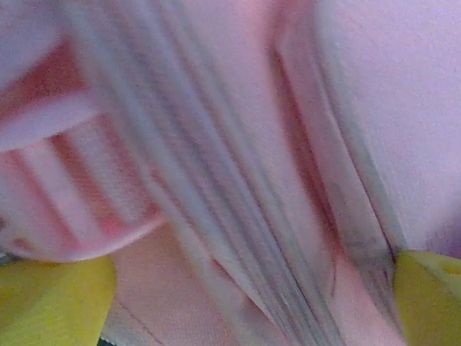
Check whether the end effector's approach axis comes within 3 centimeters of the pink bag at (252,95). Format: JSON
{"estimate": false}
